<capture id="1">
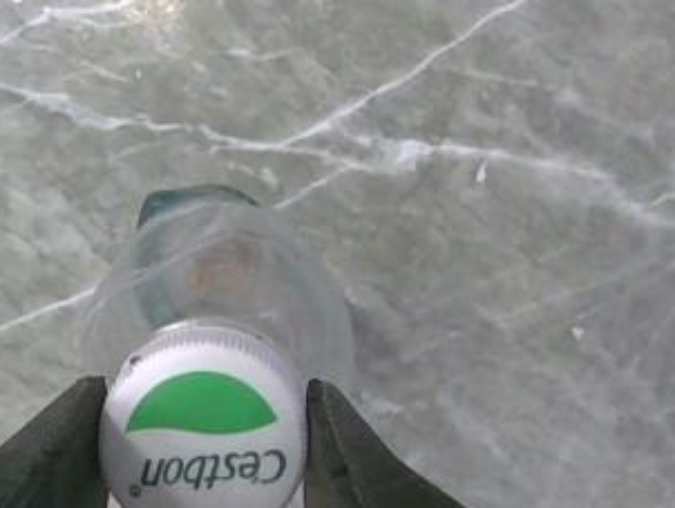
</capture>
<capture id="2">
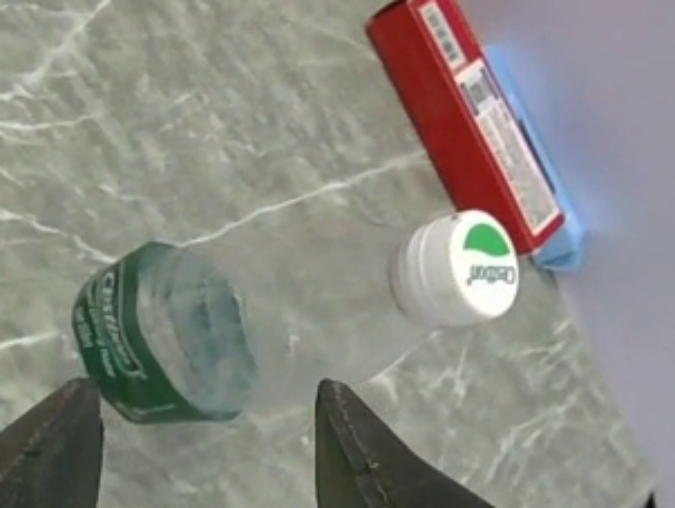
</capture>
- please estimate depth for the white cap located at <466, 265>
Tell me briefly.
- I'd estimate 25.2 cm.
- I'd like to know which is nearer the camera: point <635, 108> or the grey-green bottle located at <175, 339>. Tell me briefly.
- The grey-green bottle located at <175, 339> sits closer.
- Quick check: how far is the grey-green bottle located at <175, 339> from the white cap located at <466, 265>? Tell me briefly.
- roughly 13.5 cm
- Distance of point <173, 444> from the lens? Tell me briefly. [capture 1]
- About 13.2 cm.
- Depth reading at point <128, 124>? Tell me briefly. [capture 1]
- Somewhere near 34.7 cm.
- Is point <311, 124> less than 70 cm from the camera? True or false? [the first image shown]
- true
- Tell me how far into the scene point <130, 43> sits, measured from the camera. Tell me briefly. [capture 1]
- The camera is 34.3 cm from point <130, 43>.
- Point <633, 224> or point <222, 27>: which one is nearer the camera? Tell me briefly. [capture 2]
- Point <222, 27> is nearer.
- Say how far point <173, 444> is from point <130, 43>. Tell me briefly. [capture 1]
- Around 24.6 cm.
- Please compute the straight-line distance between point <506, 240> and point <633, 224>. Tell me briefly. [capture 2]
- Straight line: 40.6 cm.
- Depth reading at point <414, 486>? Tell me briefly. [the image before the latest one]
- Approximately 9.7 cm.
